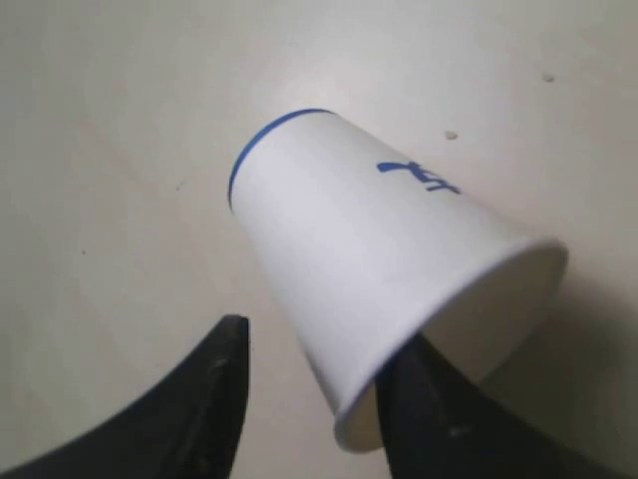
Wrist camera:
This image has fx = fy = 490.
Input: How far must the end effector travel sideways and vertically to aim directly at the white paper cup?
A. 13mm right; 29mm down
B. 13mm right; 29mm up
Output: B
